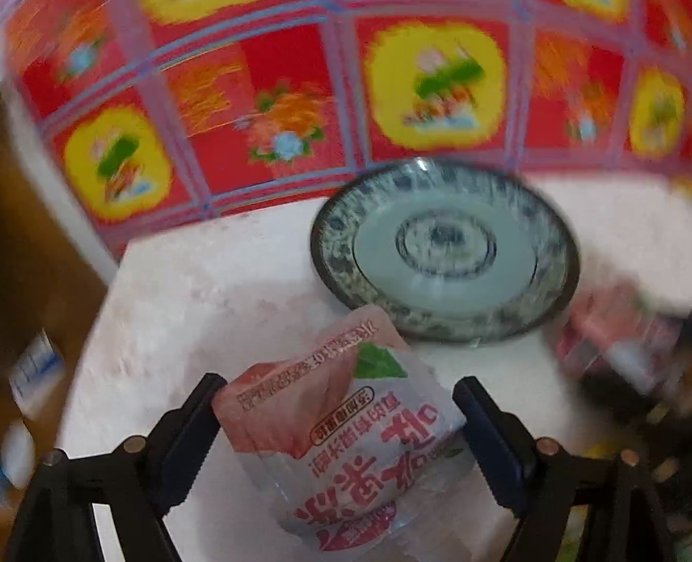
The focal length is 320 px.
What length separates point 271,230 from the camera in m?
0.210

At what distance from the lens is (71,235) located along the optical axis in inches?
10.93

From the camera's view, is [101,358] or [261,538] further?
[101,358]

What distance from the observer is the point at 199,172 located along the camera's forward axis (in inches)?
10.14

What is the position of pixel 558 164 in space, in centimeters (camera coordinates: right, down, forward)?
(22.3, -12.4, 26.7)

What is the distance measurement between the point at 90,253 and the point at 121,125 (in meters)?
0.184

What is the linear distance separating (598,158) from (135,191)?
49.1cm

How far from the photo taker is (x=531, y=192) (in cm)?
18.0

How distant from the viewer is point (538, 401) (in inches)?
4.34

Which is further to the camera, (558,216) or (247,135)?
(247,135)

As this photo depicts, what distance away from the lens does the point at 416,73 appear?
21.1 cm

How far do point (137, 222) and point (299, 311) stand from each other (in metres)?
0.244

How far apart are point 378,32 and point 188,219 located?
9.41 inches

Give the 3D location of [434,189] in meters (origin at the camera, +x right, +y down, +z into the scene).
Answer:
(0.060, -0.062, 0.205)

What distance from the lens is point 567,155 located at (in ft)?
0.846

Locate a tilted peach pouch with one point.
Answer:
[346,447]

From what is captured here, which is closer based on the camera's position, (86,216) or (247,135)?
(247,135)

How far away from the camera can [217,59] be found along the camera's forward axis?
0.615 ft
